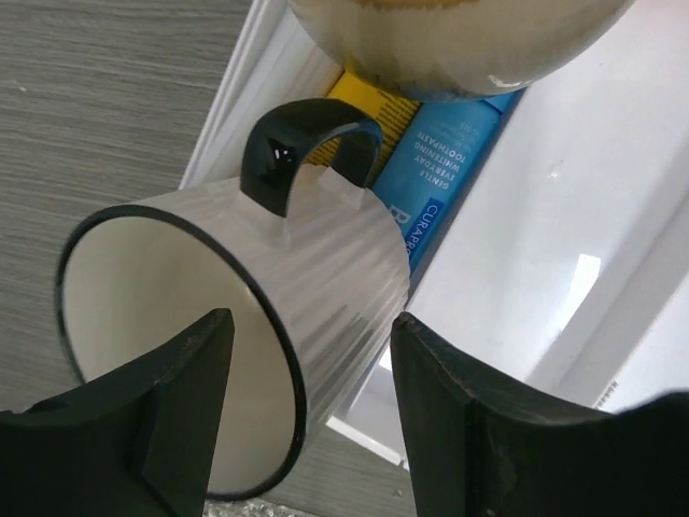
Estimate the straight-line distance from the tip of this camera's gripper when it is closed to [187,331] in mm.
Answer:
42

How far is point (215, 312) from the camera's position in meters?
0.14

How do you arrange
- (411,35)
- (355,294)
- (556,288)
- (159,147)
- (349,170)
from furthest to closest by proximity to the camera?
(159,147)
(556,288)
(349,170)
(355,294)
(411,35)

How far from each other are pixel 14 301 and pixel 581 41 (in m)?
0.30

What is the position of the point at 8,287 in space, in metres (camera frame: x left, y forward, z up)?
(0.196, 0.258, -0.017)

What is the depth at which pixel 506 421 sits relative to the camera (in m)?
0.06

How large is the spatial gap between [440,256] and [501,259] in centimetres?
2.6

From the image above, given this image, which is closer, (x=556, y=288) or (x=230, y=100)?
(x=230, y=100)

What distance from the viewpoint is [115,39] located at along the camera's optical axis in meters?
0.23

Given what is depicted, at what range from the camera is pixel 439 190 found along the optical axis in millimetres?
185

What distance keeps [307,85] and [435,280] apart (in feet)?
0.34

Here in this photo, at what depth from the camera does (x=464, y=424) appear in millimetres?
77

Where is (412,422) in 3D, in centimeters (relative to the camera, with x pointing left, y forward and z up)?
(-1.7, 11.7, -4.1)

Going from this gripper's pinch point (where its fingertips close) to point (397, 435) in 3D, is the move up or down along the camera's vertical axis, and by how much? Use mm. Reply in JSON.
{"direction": "down", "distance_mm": 57}

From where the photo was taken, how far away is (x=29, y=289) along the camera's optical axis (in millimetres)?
256

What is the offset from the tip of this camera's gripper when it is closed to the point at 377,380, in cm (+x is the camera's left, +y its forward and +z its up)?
(-2.8, 7.9, -4.0)

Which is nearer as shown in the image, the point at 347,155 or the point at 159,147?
the point at 347,155

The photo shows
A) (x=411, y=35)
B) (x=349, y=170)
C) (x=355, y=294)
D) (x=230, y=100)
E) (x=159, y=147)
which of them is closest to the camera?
(x=411, y=35)

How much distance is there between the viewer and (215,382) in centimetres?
12.4

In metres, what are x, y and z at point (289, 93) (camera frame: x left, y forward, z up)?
(0.023, 0.187, 0.066)

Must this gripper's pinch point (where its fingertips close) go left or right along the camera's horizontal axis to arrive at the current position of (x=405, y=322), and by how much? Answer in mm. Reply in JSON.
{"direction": "right", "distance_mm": 29}

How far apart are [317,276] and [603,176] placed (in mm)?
143

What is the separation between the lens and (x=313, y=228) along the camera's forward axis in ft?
0.44

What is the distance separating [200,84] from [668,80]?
20.0 cm

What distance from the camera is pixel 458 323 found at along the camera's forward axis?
0.719 ft

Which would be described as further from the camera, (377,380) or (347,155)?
(377,380)
